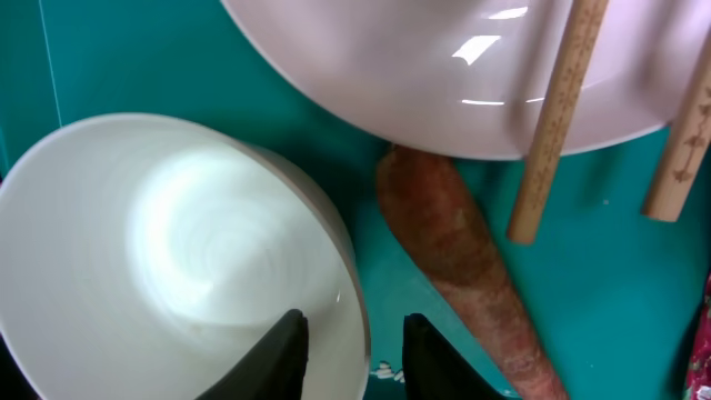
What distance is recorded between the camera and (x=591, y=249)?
0.126m

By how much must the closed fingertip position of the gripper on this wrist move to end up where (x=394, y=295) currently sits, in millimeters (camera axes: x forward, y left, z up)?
(47, -16, -3)

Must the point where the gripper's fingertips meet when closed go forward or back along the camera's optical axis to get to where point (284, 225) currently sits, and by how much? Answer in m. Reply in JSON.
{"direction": "forward", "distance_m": 0.034}

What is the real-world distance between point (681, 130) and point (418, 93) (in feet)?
0.225

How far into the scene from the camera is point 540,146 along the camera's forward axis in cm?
9.5

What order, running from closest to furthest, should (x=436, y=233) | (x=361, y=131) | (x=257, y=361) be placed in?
(x=257, y=361) → (x=436, y=233) → (x=361, y=131)

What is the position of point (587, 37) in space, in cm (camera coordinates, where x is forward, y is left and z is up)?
(8.7, -5.6, 4.0)

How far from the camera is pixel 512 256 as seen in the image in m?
0.131

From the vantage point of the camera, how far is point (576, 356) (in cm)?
13.6

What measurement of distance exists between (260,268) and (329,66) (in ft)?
0.250

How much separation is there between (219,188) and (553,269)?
123 millimetres

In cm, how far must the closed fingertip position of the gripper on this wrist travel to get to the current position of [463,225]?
4.3

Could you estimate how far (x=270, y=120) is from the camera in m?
0.134

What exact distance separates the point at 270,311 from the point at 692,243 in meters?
0.149

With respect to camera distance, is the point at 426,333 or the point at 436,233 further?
the point at 436,233

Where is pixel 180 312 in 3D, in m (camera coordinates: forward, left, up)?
(0.141, 0.069, -0.044)

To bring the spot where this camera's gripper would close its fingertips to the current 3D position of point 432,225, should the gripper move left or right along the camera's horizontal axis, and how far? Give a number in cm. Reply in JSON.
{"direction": "right", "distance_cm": 2.3}

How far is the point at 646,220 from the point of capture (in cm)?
12.0

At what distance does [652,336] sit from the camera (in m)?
0.129

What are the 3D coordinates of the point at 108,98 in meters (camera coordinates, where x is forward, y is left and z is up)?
(0.143, 0.099, 0.041)

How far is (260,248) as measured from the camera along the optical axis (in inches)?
5.23

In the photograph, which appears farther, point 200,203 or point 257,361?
point 200,203

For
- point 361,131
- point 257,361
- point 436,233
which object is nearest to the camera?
point 257,361

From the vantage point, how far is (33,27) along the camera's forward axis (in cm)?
13.7

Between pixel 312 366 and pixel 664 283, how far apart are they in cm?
12.6

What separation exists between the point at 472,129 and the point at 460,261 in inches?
1.60
